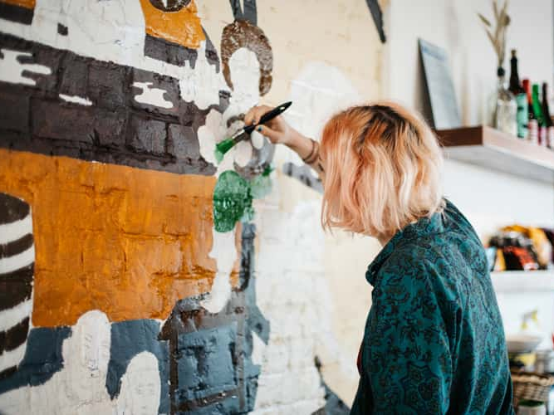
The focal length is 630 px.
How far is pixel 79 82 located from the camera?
54.4 inches

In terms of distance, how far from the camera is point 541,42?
12.0ft

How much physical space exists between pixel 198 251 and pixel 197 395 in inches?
14.4

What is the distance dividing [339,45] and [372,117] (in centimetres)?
70

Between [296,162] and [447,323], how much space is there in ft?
2.77

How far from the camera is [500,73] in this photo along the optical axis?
277cm

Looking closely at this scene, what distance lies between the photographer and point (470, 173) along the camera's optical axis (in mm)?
2812

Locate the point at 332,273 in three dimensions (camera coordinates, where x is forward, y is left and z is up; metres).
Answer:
(2.04, -0.18, -0.21)

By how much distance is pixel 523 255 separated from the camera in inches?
112

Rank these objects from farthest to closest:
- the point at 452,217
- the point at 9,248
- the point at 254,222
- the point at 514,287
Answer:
1. the point at 514,287
2. the point at 254,222
3. the point at 452,217
4. the point at 9,248

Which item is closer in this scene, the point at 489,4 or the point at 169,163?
the point at 169,163

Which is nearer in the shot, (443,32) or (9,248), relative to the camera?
(9,248)

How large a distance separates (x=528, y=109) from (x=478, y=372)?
204 centimetres

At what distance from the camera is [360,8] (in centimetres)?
217

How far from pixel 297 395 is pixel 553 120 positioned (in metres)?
2.26

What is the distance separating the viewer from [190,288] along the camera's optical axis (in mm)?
1610

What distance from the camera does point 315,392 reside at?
195 centimetres

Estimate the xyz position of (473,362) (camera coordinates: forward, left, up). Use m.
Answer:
(1.28, -0.41, -0.32)

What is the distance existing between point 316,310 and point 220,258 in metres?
0.43

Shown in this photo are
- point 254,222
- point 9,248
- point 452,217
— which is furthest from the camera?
point 254,222

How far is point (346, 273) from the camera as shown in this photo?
2.09 m

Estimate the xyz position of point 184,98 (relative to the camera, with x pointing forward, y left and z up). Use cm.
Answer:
(162, 24, 28)

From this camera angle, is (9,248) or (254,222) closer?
(9,248)
